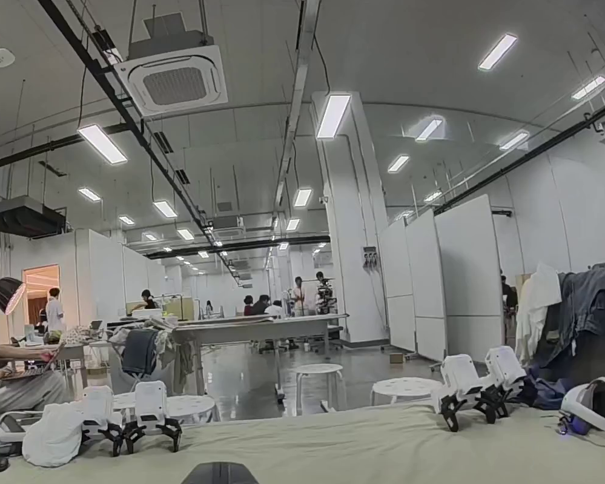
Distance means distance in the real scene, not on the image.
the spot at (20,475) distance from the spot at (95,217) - 7.99 m.
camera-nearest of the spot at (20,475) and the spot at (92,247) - The spot at (20,475).
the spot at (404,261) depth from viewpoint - 4.99 m.
